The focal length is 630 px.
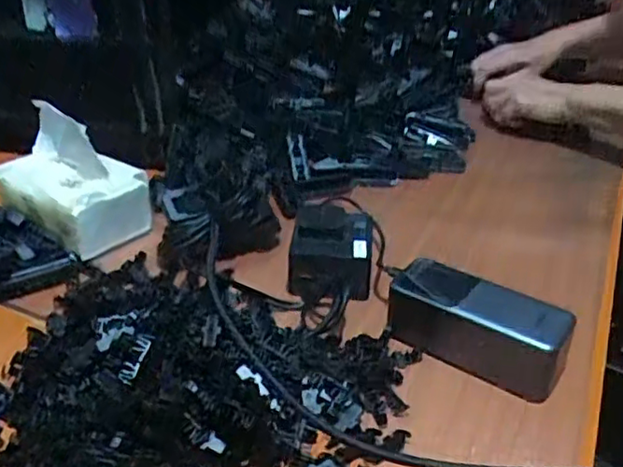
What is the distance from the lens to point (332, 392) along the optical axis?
425 millimetres

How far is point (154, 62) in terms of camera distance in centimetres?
73.0

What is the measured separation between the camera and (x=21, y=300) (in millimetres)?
543

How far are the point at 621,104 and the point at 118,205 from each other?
0.603m

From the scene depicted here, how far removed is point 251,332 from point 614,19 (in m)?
0.966

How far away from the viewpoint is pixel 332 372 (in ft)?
1.421

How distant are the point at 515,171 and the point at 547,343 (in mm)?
406

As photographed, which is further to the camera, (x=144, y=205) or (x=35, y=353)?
(x=144, y=205)

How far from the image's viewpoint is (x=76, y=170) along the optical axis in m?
0.606

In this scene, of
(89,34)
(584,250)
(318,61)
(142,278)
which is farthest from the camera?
(318,61)

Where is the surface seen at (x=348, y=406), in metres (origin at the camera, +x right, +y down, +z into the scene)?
(0.025, 0.115, 0.417)

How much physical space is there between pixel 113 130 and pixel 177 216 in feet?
0.843

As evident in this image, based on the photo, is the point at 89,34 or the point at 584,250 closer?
the point at 584,250

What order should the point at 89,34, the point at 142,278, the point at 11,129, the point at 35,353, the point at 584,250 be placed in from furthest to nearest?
the point at 11,129
the point at 89,34
the point at 584,250
the point at 142,278
the point at 35,353

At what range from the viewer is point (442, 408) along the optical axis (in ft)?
1.451

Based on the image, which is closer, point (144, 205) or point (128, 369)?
point (128, 369)

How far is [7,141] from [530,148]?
702 mm

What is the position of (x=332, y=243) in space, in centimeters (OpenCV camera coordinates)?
(1.9, 0.9, 54.5)

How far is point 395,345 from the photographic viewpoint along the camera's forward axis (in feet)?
1.614

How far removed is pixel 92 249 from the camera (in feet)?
1.948

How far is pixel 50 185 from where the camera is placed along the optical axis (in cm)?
58.8

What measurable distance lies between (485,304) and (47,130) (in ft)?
1.566

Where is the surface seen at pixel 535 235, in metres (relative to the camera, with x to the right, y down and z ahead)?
(0.232, 0.002, 0.650)
